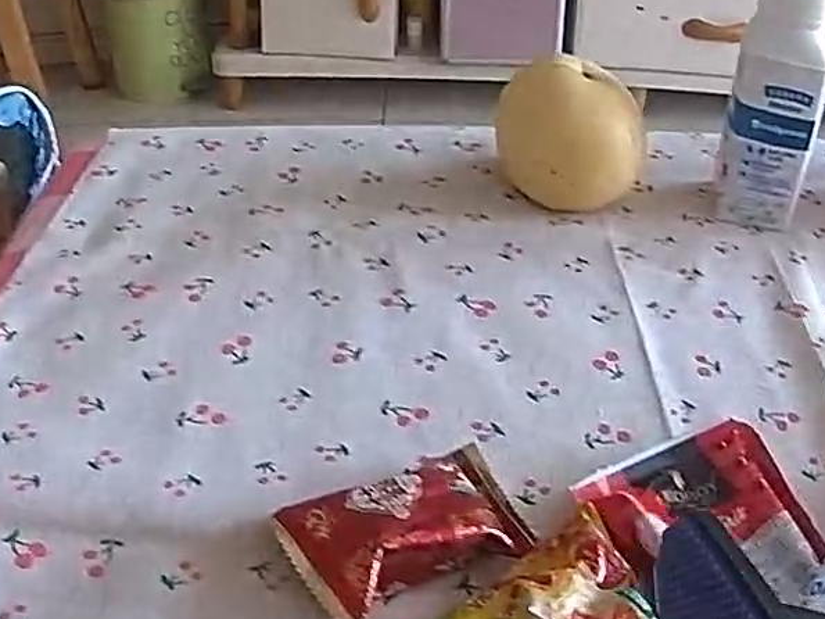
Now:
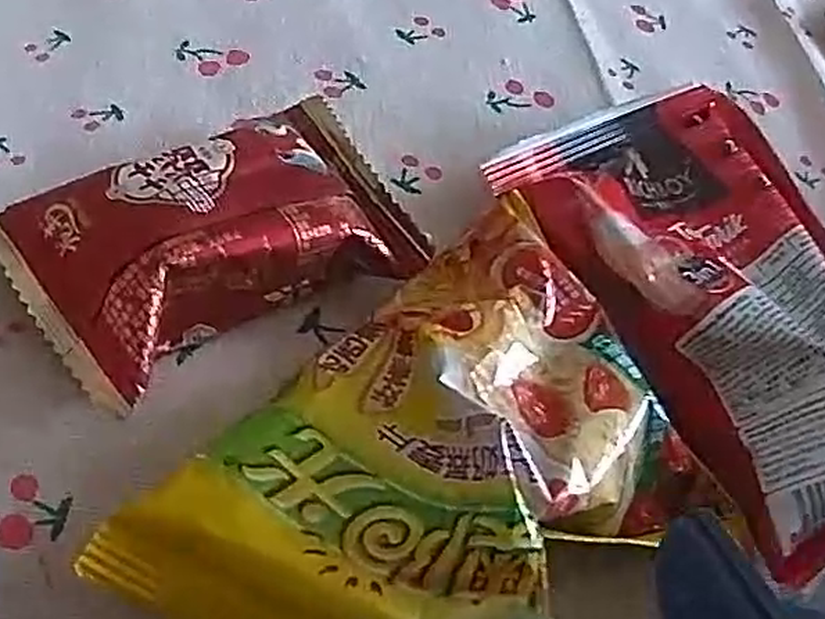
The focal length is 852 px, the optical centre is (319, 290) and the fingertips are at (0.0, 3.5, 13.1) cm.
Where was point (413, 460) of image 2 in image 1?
out of view
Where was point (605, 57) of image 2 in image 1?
[670, 400]
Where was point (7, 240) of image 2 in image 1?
[283, 529]
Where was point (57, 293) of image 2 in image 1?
[316, 562]
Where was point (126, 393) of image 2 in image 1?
[356, 618]
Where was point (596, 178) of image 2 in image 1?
[644, 492]
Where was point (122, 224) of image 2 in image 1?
[355, 523]
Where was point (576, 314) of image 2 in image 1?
[616, 575]
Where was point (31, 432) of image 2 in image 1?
out of view
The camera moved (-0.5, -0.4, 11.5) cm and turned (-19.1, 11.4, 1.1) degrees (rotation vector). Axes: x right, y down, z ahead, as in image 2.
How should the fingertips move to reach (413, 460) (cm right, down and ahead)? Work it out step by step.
Match in image 1: out of view, so can't triangulate
Depth by eye ~ 12.4 cm
Right of the camera = (x - centre x) * depth / focal length = (413 - 319) * 12.4 / 852 = 1.4 cm
Down from the camera = (y - centre y) * depth / focal length = (460 - 290) * 12.4 / 852 = 2.5 cm
Offset = (right, down, depth) - fingertips = (1.4, 2.5, 12.4) - (0.0, 3.5, 13.1) = (1.4, -1.0, -0.7) cm
Would the fingertips close on that exact spot? maybe
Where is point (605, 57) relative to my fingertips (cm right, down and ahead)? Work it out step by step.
Match in image 1: (670, 400)
Lens distortion: too large to triangulate
Depth by eye ~ 22.4 cm
Right of the camera ~ 8.0 cm
Down from the camera ~ -6.6 cm
Offset = (right, down, depth) - fingertips = (8.0, -6.6, 22.4) - (0.0, 3.5, 13.1) = (8.0, -10.1, 9.3) cm
Would the fingertips close on that exact spot? no
